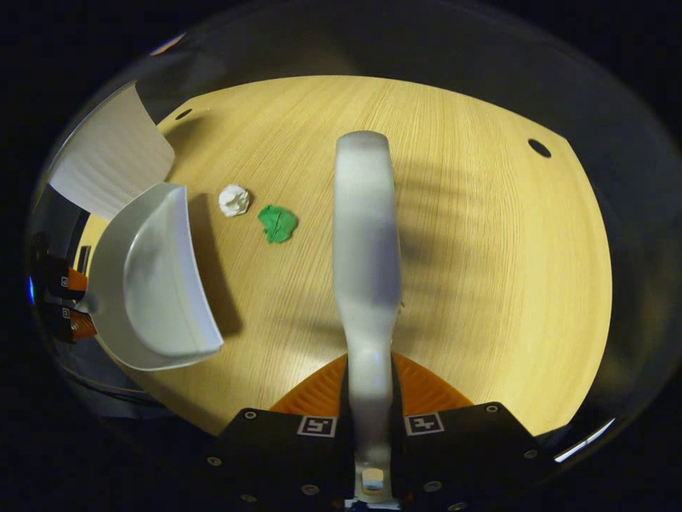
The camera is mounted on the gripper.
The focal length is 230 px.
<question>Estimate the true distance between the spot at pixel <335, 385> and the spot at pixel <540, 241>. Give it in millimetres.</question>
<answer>253mm.</answer>
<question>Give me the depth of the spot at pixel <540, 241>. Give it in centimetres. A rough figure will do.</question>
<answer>19cm.</answer>
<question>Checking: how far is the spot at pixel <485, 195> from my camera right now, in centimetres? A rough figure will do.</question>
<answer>20cm.</answer>
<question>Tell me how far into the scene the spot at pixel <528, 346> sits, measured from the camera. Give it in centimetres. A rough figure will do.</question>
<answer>16cm.</answer>
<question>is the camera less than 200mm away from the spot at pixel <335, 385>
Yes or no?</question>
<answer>Yes.</answer>
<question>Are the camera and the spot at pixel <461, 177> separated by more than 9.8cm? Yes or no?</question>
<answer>Yes.</answer>
